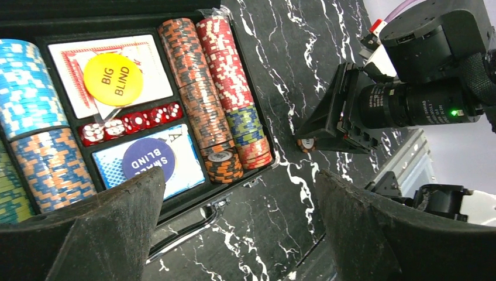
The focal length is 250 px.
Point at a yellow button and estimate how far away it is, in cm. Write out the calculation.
Position in the image: (112, 74)
Opposite edges: (113, 53), (113, 105)
Size in pixels = 105 − 53 = 52 px
Real size ≈ 4.8 cm
Depth = focal length × real size ÷ size in pixels = 250 × 4.8 ÷ 52 = 23.1 cm
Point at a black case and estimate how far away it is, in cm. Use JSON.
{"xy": [45, 23], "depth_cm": 19.7}
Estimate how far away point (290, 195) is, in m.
0.375
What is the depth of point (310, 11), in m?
0.442
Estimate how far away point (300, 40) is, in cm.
42.1
